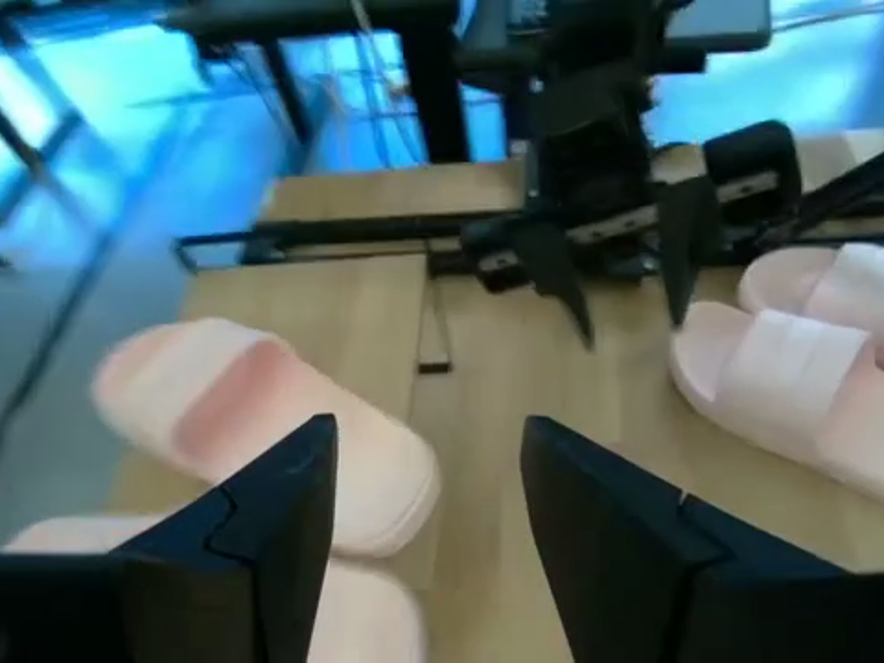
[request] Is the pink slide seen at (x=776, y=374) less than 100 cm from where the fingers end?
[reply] Yep.
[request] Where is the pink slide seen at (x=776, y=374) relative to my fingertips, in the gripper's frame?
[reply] Right 27.1 cm, down 11.3 cm, forward 29.1 cm.
